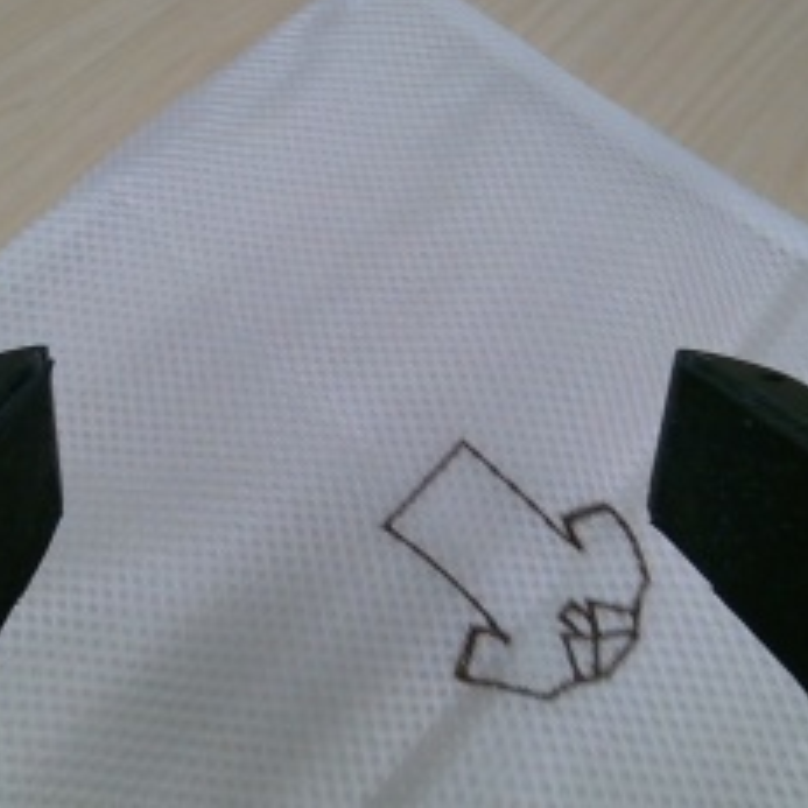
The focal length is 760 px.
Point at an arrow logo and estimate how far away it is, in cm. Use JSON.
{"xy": [526, 582], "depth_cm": 20.3}
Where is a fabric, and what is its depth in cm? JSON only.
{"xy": [404, 267], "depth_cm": 24.2}
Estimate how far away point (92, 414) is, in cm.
22.4
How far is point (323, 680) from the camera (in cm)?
19.4
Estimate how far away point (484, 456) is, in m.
0.217
